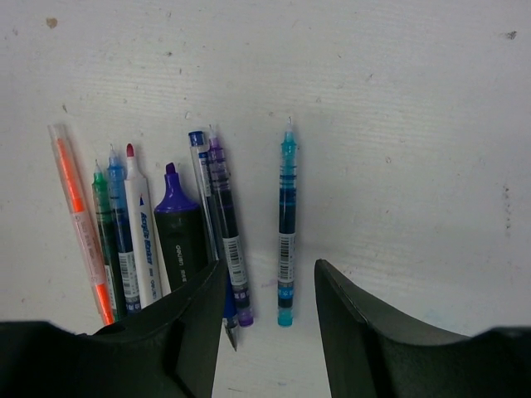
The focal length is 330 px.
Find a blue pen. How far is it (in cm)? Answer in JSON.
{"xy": [288, 148], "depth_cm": 17.8}
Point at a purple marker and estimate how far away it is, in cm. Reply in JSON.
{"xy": [221, 192], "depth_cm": 18.5}
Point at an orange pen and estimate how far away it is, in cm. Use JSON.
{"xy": [69, 174], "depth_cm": 19.4}
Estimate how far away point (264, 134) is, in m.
0.184
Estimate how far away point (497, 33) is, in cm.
16.1
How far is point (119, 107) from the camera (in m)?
0.189
